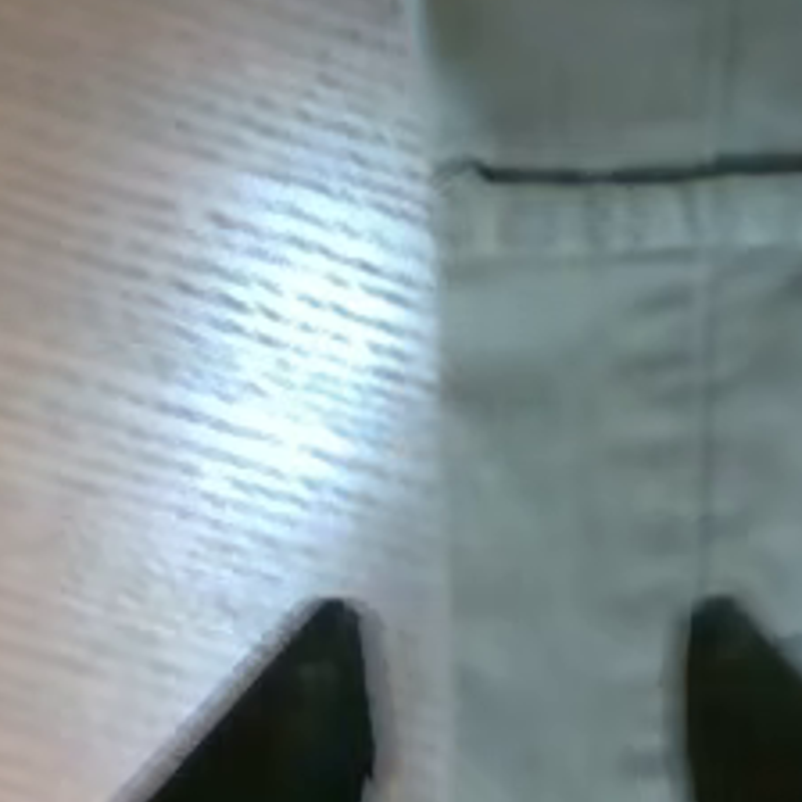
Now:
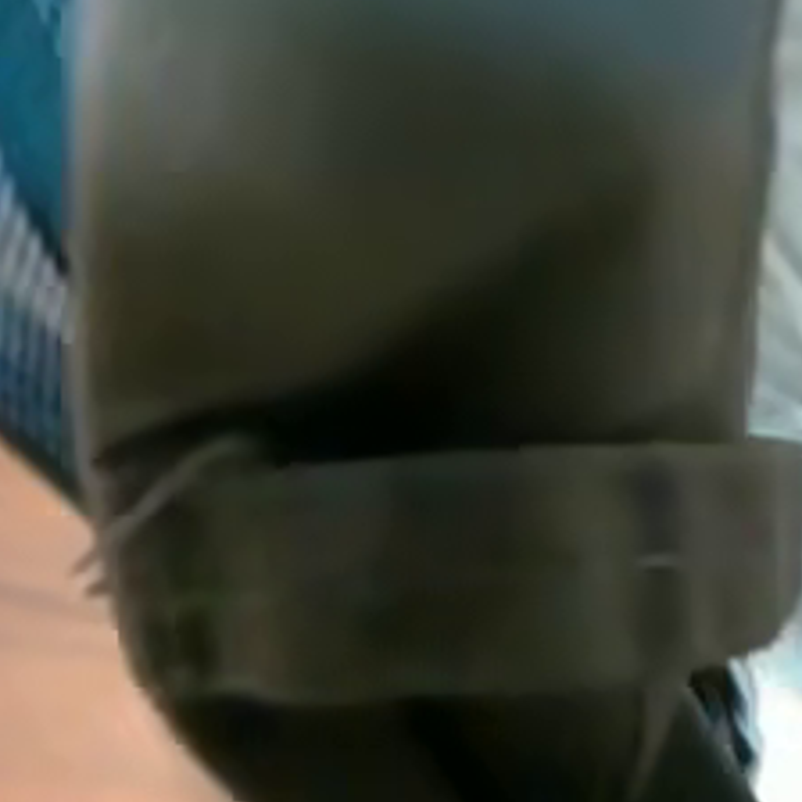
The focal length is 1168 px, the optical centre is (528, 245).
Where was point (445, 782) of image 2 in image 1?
on the gripper
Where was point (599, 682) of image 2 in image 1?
on the gripper
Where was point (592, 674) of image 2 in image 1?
on the gripper
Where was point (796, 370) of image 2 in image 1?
out of view
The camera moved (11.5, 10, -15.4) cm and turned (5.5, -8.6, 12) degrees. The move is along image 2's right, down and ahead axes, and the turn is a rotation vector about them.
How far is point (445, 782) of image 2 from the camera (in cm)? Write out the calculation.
In image 1: it moves with the camera, so can't triangulate
Estimated depth ≈ 6.5 cm
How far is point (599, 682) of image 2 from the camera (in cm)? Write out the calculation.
In image 1: it moves with the camera, so can't triangulate
Estimated depth ≈ 7.3 cm
